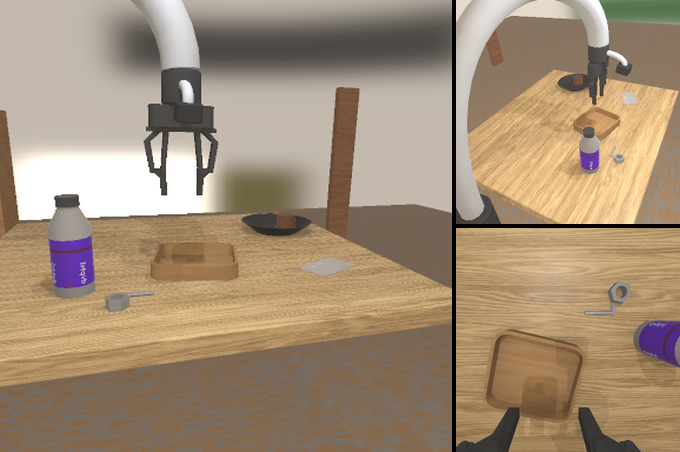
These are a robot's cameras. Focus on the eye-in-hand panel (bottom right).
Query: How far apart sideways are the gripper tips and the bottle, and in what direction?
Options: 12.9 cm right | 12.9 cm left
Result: 12.9 cm right
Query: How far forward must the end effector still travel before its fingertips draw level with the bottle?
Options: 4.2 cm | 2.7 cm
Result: 4.2 cm
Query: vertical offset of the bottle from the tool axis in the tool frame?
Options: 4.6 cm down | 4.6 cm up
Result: 4.6 cm up
